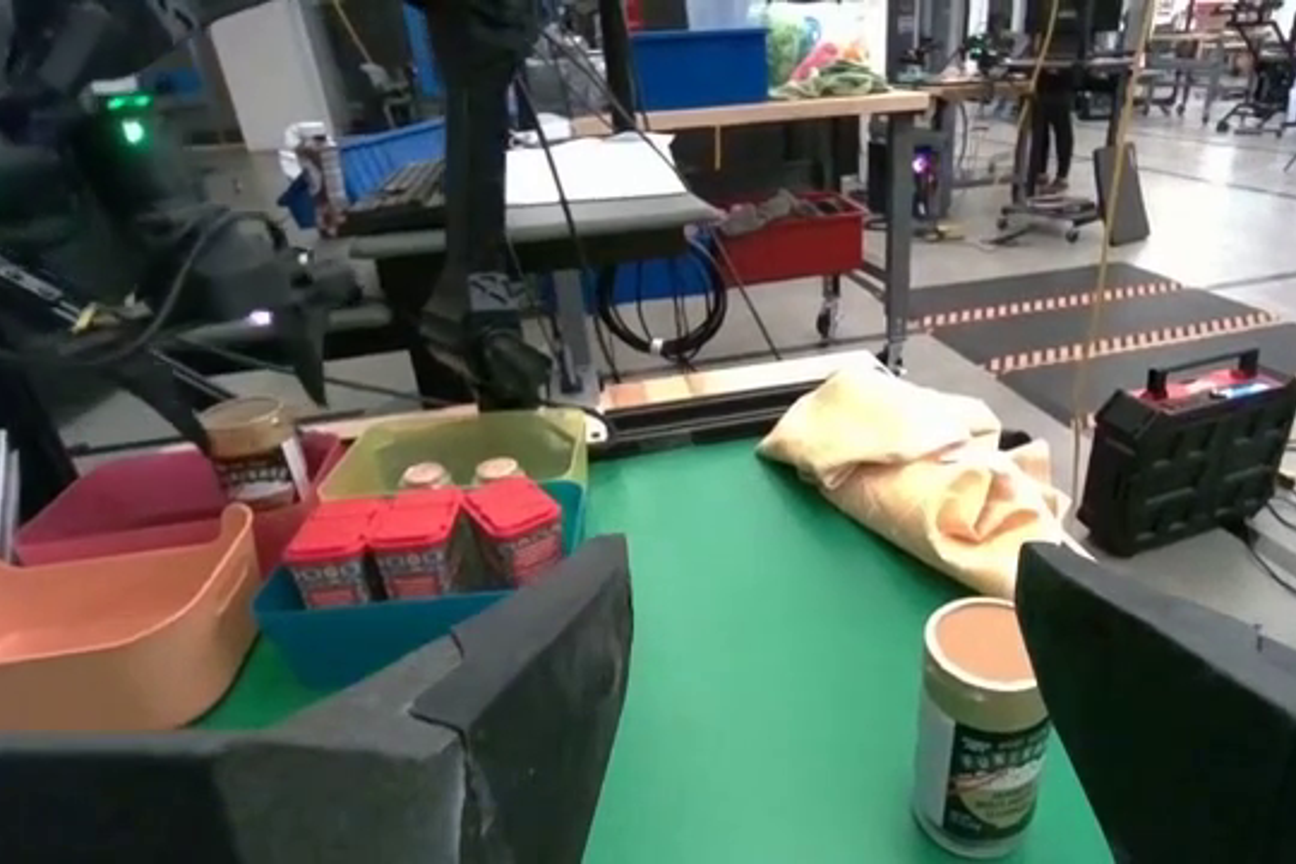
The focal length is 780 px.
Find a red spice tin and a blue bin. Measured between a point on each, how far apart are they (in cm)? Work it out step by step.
Red spice tin: at (512, 507), depth ≈ 50.0 cm
Blue bin: at (704, 68), depth ≈ 220.8 cm
Difference across the image ≈ 109.8 cm
Depth difference = 220.8 - 50.0 = 170.8 cm
Straight-line distance = sqrt(difference across the image^2 + depth difference^2) = sqrt(109.8^2 + 170.8^2) = 203.0 cm
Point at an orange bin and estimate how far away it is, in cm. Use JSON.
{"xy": [73, 663], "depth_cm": 39.6}
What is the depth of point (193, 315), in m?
0.470
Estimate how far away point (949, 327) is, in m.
3.393
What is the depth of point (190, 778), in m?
0.034
